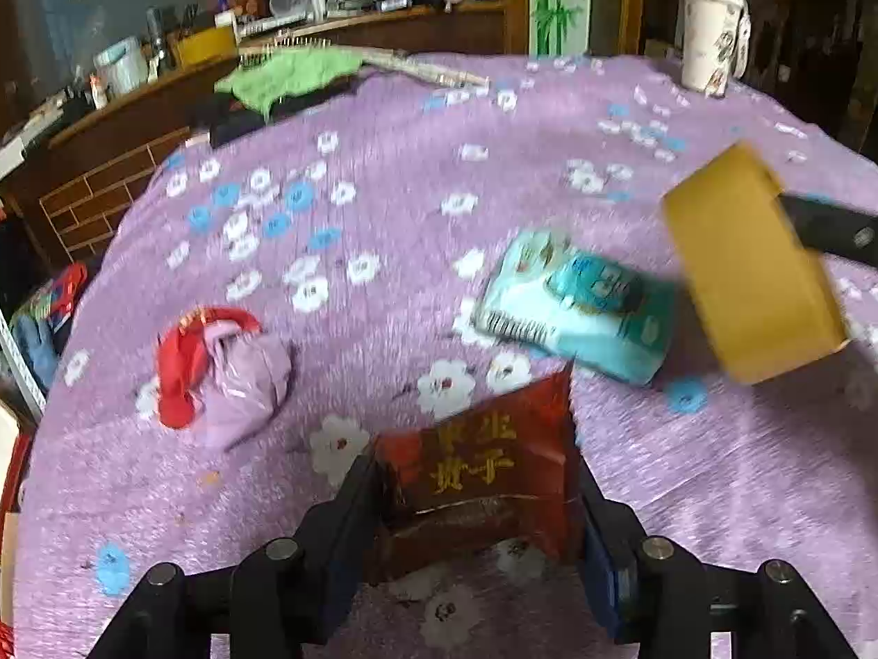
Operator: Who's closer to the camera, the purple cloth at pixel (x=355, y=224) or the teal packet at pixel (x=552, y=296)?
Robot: teal packet
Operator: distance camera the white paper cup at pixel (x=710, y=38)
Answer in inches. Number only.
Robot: 15.5
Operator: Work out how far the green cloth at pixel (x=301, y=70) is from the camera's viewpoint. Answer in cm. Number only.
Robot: 36.2
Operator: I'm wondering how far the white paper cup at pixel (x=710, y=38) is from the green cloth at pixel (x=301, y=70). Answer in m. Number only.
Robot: 0.528
